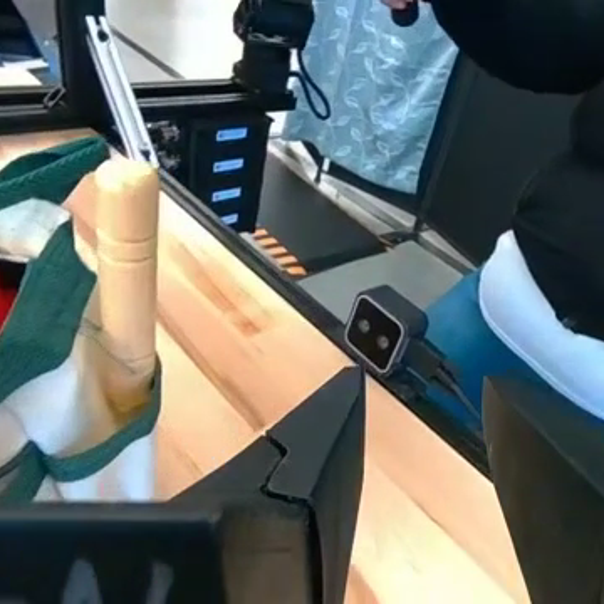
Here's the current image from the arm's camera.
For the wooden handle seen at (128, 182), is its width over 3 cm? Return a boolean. false
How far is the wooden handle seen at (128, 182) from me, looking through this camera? 15.4 cm
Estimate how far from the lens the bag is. 16.5 cm
